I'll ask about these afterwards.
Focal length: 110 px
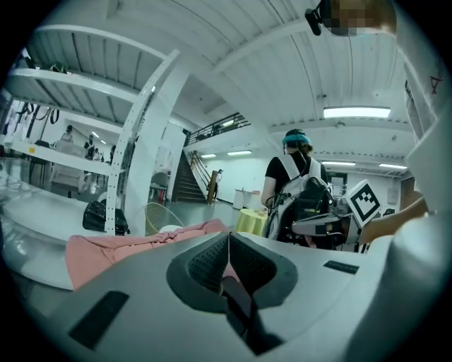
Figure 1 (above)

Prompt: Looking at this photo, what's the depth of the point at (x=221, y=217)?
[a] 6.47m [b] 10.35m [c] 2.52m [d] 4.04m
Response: c

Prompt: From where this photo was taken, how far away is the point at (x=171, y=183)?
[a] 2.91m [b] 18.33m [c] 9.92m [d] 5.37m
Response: a

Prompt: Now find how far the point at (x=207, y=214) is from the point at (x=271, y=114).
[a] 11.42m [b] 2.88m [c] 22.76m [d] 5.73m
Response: b

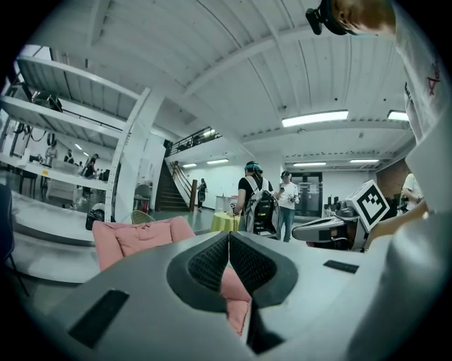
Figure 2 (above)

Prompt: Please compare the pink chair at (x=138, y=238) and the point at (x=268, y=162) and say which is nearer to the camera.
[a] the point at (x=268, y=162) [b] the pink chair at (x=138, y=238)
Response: b

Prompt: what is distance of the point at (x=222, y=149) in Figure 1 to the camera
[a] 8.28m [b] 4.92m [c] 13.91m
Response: b

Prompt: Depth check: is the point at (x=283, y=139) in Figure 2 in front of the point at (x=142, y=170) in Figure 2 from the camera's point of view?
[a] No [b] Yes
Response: b

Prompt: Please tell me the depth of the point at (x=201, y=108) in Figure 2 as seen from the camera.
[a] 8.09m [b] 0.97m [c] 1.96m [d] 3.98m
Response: c

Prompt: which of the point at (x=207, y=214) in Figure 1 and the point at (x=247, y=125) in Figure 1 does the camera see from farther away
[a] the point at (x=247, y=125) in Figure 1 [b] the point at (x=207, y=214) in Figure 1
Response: a

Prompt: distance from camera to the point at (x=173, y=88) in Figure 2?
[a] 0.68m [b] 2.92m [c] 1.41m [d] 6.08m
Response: c

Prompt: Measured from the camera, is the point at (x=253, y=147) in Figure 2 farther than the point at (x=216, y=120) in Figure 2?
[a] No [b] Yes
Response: b

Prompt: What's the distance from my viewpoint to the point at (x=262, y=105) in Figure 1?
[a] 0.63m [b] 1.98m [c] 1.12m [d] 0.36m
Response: b

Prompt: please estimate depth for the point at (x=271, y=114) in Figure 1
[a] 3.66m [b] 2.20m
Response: b

